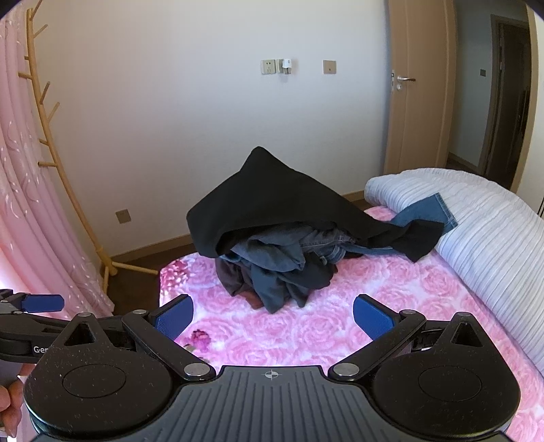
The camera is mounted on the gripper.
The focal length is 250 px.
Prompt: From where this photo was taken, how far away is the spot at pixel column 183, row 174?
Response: Around 56.6 in.

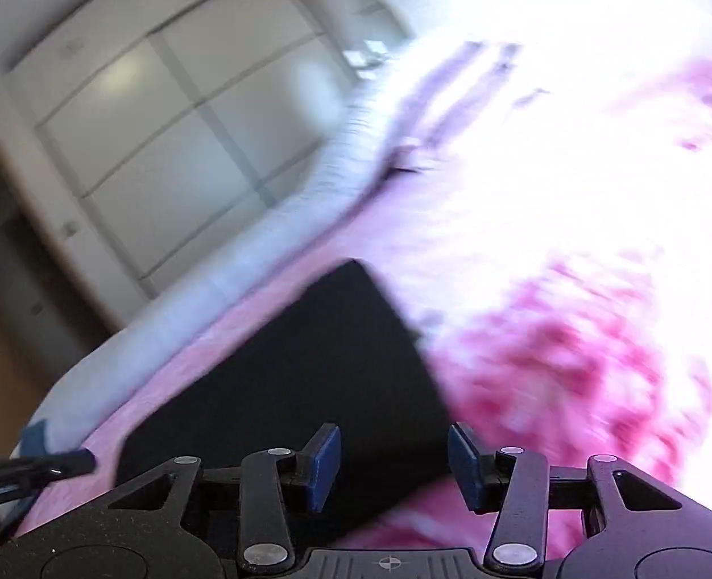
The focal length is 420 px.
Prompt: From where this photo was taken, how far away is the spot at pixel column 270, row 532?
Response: Around 2.5 in.

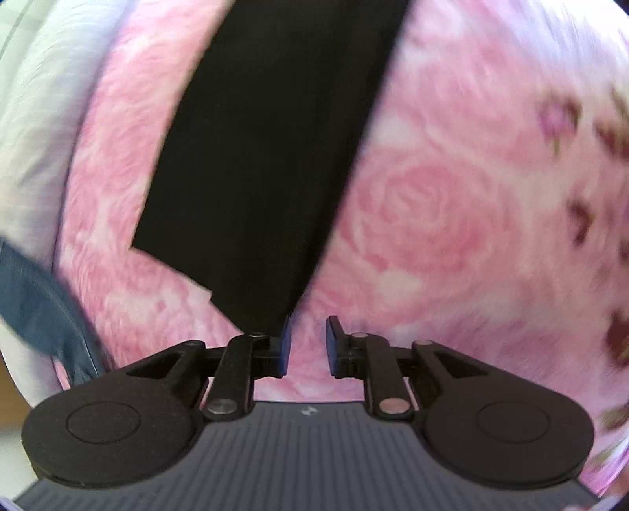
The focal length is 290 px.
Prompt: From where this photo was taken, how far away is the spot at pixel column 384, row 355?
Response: Around 3.6 in.

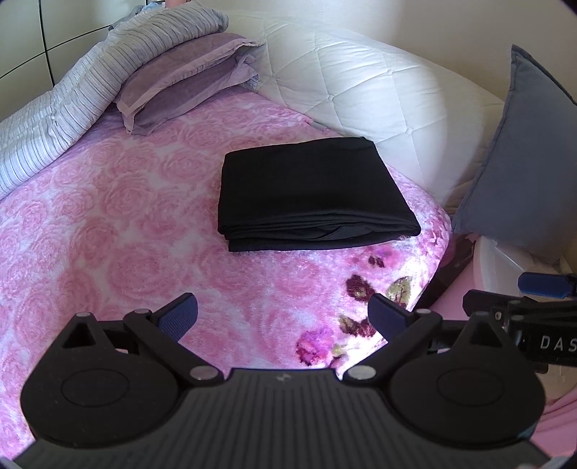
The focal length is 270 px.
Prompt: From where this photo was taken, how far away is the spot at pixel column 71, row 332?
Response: Around 2.7 in.

